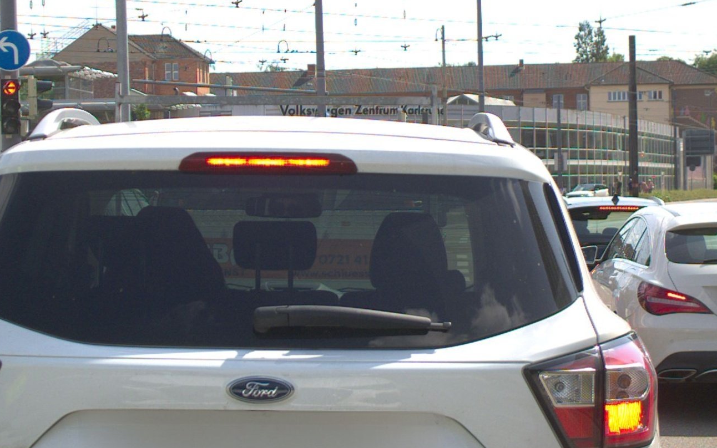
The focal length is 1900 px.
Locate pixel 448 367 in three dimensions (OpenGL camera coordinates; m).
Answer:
(0.17, -0.27, -3.59)

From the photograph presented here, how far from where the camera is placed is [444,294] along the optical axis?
368cm

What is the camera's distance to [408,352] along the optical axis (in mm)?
3581

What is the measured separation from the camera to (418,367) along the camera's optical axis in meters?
3.58

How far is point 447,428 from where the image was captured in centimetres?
361

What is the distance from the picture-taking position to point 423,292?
141 inches

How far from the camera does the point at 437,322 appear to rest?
355cm

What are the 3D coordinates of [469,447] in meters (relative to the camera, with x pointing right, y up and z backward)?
(0.21, -0.42, -3.59)

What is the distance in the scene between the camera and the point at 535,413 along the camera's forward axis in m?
3.63

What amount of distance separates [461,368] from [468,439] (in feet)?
0.45

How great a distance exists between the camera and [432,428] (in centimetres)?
360

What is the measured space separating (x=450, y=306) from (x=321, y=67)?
69.2 metres

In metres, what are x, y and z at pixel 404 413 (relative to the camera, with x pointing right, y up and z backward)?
(0.09, -0.35, -3.53)

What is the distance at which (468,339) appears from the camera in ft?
11.8
